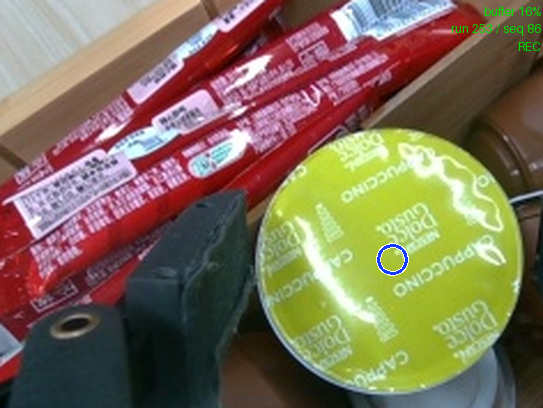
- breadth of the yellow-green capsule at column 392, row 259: 4.7 centimeters
